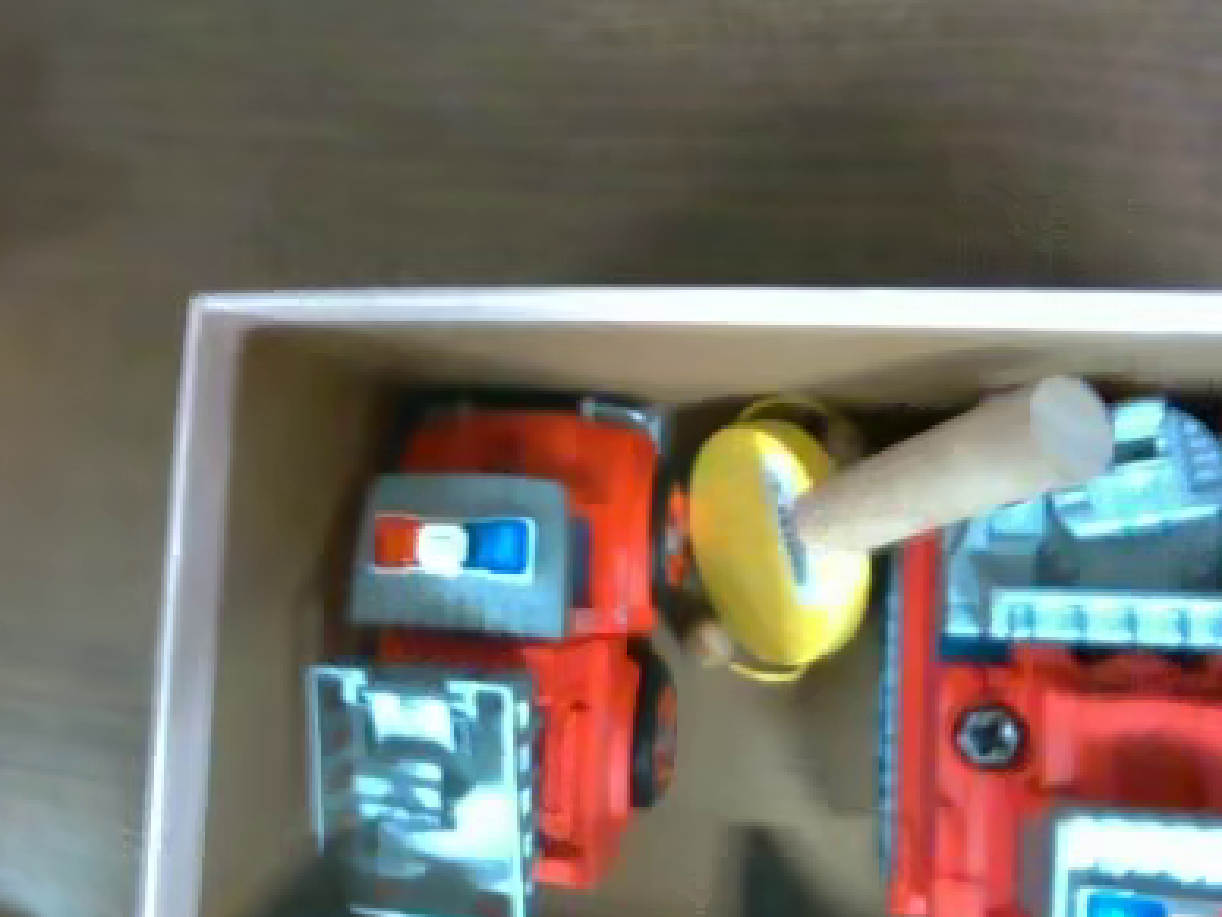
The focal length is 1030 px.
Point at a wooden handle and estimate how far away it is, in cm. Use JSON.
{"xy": [1025, 442], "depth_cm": 14.1}
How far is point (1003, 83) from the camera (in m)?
0.227
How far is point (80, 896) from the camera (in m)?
0.293
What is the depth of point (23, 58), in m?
0.316
